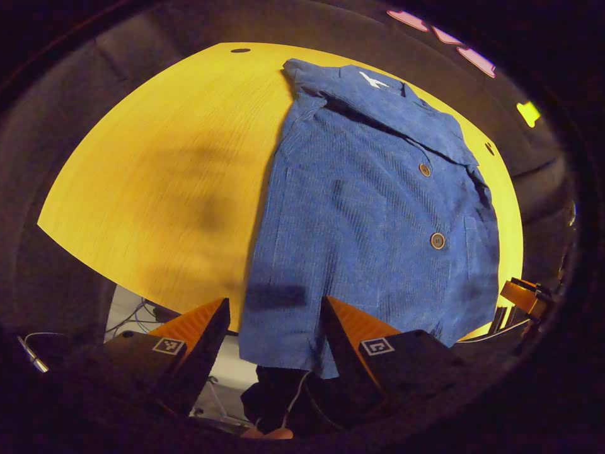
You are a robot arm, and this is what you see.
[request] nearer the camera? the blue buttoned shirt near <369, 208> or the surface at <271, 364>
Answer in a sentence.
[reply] Comparing the blue buttoned shirt near <369, 208> and the surface at <271, 364>, the smaller distance from the camera belongs to the surface at <271, 364>.
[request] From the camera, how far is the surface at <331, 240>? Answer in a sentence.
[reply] The camera is separated from the surface at <331, 240> by 18.4 cm.
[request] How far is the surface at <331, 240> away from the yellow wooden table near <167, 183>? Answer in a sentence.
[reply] distance from the surface at <331, 240> to the yellow wooden table near <167, 183> is roughly 19.1 cm
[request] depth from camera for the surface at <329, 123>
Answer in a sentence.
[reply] In this image, the depth of the surface at <329, 123> is roughly 22.7 cm.
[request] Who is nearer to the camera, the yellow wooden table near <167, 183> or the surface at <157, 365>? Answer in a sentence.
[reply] Of the surface at <157, 365> and the yellow wooden table near <167, 183>, the one nearer the lens is the surface at <157, 365>.
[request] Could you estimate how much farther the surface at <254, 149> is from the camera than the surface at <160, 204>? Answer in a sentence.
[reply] Behind the surface at <160, 204>, at a greater camera distance, sits the surface at <254, 149>, by 3.2 cm.
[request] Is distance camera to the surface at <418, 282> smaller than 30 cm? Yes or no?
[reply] yes
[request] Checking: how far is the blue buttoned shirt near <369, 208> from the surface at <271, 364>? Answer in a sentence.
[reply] The straight-line distance between the blue buttoned shirt near <369, 208> and the surface at <271, 364> is 20.0 cm.
